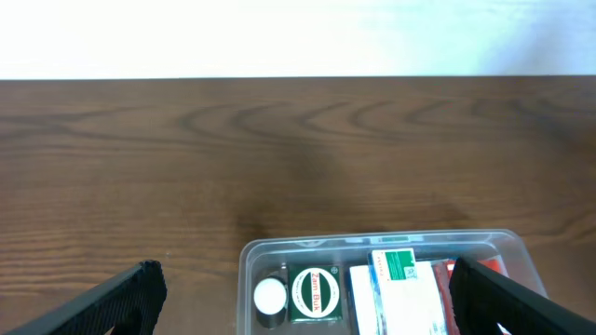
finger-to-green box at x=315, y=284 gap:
287 mm.
